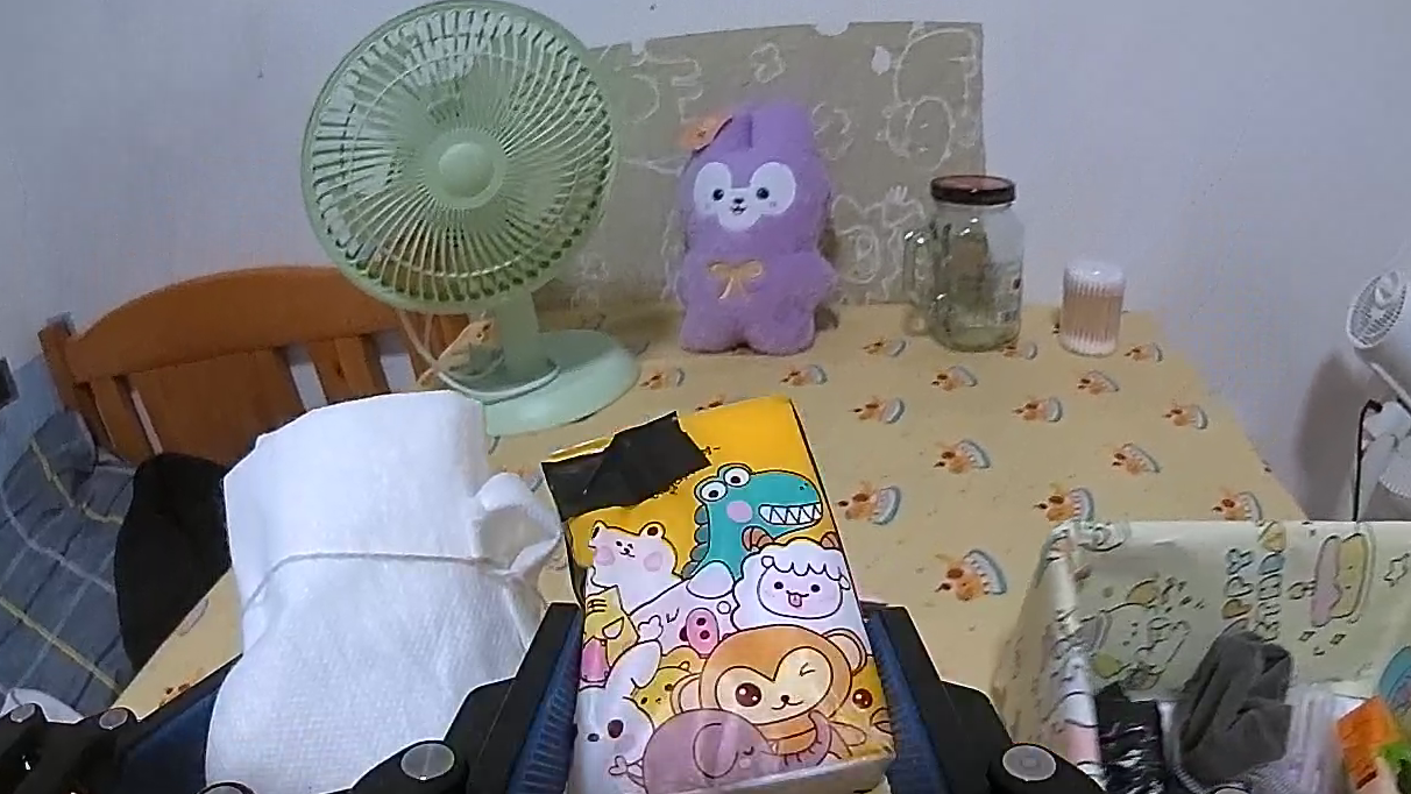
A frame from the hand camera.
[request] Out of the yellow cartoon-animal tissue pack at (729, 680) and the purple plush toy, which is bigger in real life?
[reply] purple plush toy
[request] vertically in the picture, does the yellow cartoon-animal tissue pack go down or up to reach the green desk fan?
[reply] up
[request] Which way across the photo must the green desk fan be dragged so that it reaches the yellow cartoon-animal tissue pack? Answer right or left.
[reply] right
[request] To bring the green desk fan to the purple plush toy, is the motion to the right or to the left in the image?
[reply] right
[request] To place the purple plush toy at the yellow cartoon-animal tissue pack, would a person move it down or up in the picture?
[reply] down
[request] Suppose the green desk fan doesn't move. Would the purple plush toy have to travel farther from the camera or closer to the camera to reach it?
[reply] closer
